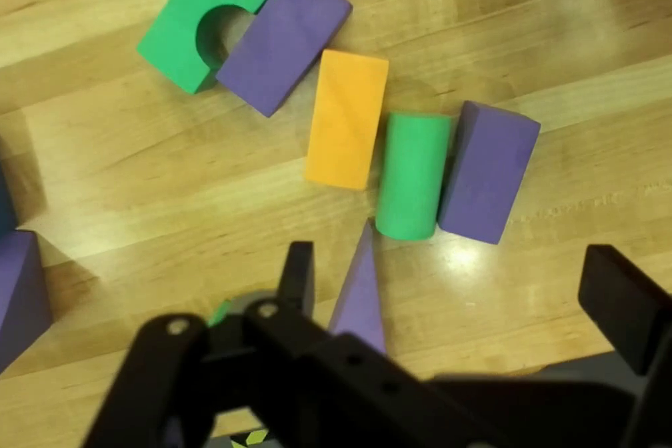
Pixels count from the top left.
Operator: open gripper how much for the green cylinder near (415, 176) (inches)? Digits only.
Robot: 1.4
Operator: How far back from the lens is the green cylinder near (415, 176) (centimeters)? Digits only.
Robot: 28.0
